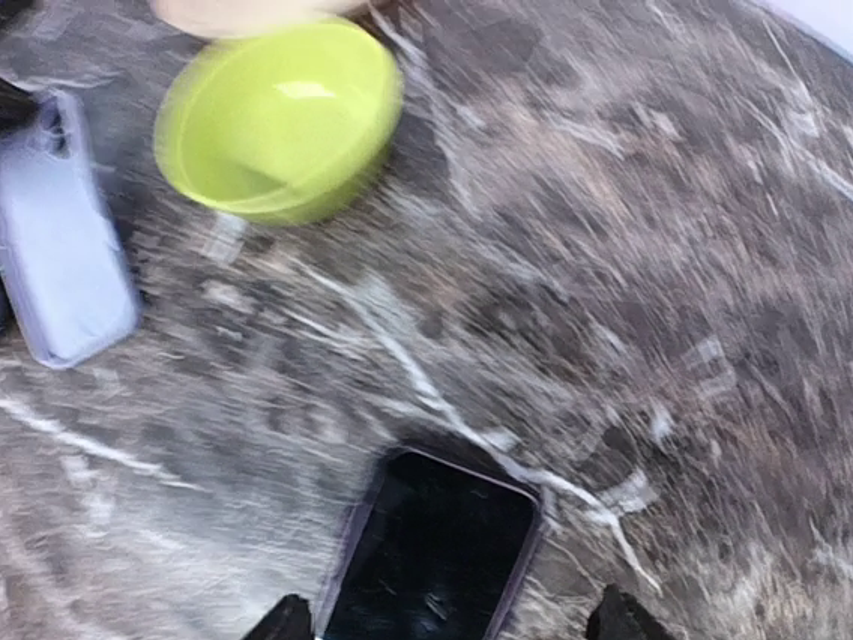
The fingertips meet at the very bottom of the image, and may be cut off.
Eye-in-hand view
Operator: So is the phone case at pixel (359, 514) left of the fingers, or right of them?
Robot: left
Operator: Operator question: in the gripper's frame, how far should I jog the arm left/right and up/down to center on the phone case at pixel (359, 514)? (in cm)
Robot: 4.2 centimetres to the left / 6.6 centimetres down
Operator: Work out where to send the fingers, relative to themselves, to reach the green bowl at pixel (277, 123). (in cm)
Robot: 9.7 centimetres to the left / 9.7 centimetres up / 21.7 centimetres forward
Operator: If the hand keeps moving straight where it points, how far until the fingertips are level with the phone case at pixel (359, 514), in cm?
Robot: 10.4 centimetres
